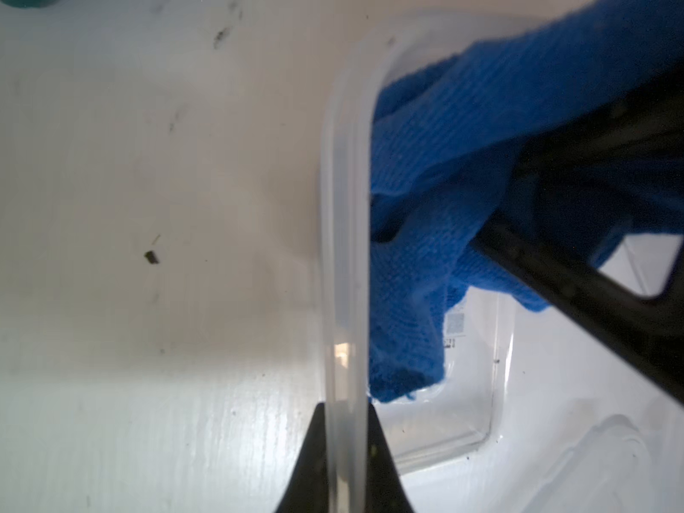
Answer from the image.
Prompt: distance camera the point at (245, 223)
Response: 12.6 centimetres

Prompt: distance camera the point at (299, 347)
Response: 13.4 centimetres

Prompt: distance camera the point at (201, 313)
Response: 12.3 centimetres

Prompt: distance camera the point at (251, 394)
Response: 12.9 centimetres

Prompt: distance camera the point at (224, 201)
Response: 12.4 centimetres

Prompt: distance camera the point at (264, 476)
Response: 13.2 centimetres

